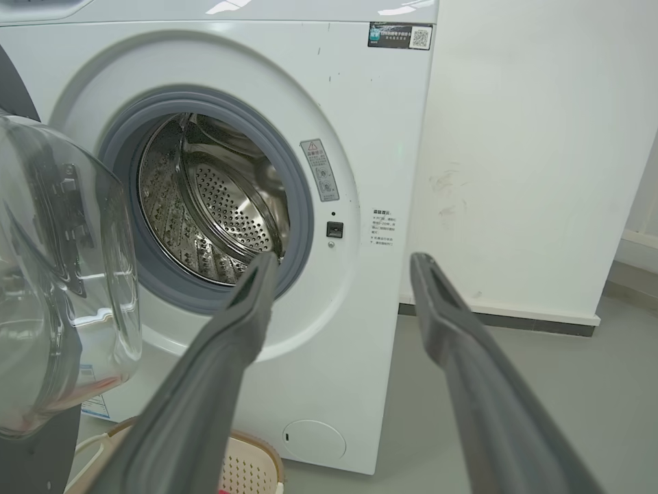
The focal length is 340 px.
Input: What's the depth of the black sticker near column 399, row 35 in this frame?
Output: The estimated depth of the black sticker near column 399, row 35 from the camera is 36.1 cm.
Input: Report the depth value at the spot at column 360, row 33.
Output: Relative to the camera, the spot at column 360, row 33 sits at a depth of 36.7 cm.
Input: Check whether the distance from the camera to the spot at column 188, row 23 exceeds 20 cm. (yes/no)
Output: Yes
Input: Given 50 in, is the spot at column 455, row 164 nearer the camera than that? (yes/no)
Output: Yes
